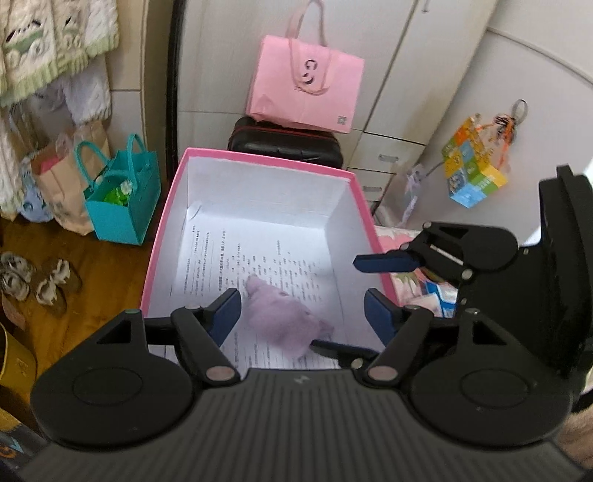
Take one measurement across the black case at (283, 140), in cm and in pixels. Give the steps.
Physical size ≈ 34.2 cm
Edge pixels: (232, 132), (341, 150)
Size in the image = √((341 − 232)² + (150 − 132)²) = 110 px
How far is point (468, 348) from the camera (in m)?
0.064
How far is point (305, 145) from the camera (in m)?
0.803
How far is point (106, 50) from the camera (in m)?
0.543
